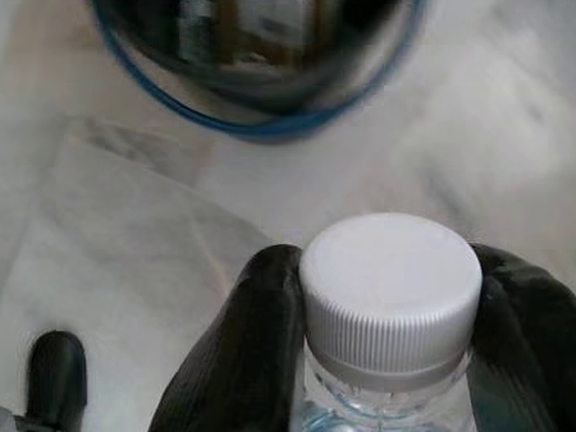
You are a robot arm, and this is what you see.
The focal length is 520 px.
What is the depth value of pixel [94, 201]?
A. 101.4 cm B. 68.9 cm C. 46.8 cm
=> B
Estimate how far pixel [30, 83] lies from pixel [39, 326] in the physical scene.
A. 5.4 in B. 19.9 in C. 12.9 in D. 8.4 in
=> C
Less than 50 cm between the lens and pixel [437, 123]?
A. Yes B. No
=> B
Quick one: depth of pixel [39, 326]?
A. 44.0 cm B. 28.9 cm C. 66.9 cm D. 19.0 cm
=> C
